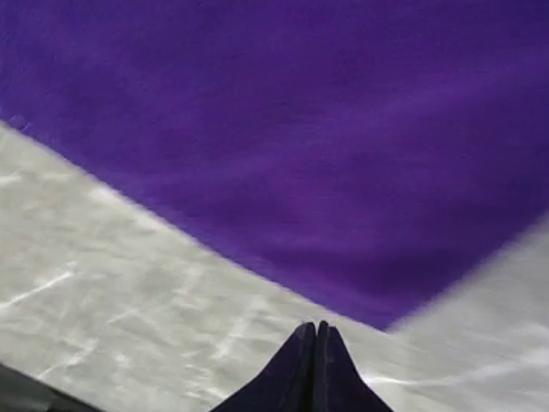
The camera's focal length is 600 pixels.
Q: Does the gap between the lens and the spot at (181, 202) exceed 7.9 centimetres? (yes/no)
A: Yes
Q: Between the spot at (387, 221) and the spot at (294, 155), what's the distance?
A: Around 3.1 centimetres, point to point.
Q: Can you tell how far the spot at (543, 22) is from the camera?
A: About 11.6 centimetres from the camera.
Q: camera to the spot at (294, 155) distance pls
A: Estimated at 15.4 centimetres.
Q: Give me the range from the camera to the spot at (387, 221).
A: I'd say 15.9 centimetres.
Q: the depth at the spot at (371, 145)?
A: I'd estimate 14.6 centimetres.
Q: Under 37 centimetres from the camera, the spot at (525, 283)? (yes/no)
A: Yes
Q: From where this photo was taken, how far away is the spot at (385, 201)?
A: The camera is 15.5 centimetres from the spot at (385, 201).
